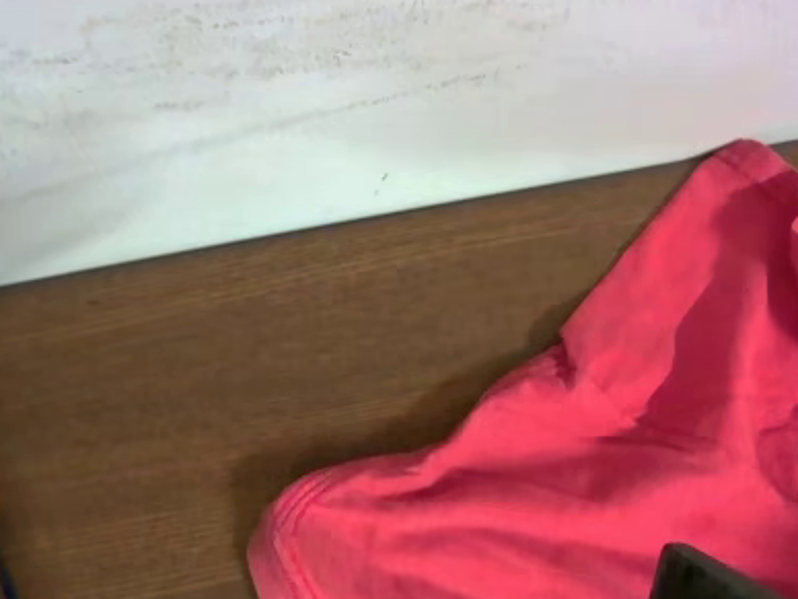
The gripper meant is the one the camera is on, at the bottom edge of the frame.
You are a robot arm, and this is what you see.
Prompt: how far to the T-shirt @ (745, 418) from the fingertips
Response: Roughly 10.4 inches.

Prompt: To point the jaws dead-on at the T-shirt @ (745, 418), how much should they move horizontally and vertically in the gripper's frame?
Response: Right: 7.1 inches, then down: 3.2 inches.

